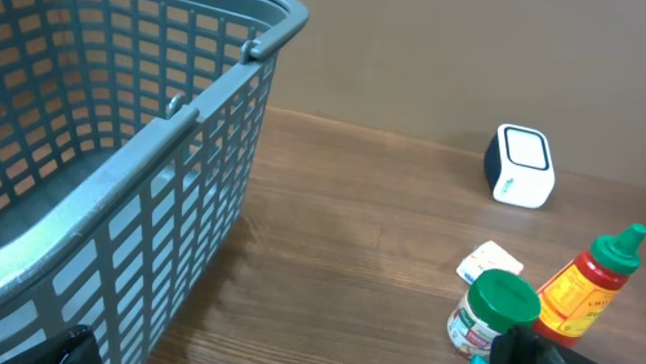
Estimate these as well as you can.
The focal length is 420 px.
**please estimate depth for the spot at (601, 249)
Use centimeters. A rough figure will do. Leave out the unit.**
41

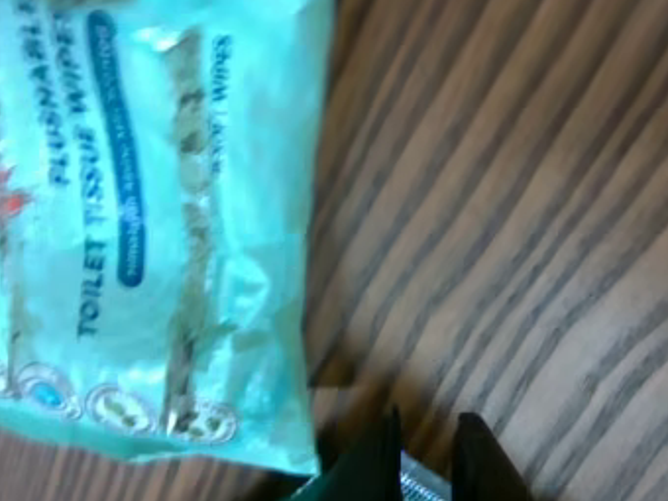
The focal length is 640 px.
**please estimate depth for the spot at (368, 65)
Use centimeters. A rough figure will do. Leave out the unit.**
12

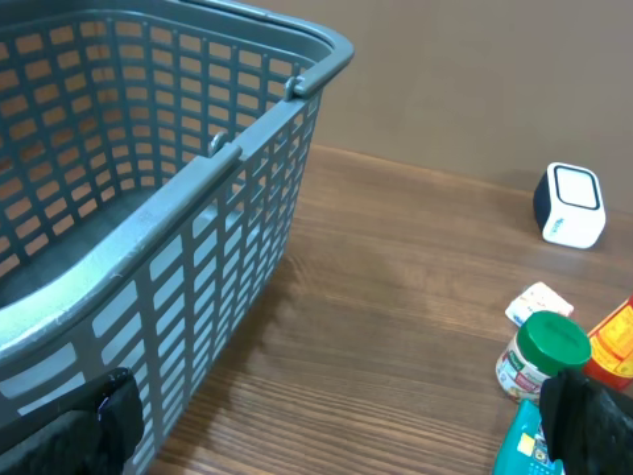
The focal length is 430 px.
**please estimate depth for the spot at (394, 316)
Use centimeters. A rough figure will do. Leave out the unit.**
51

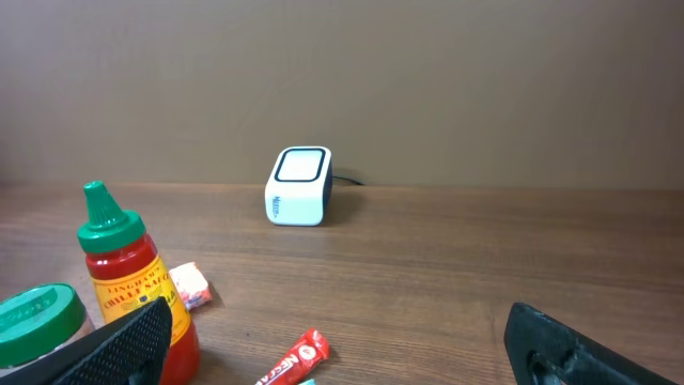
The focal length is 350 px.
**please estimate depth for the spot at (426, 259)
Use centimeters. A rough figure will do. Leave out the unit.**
43

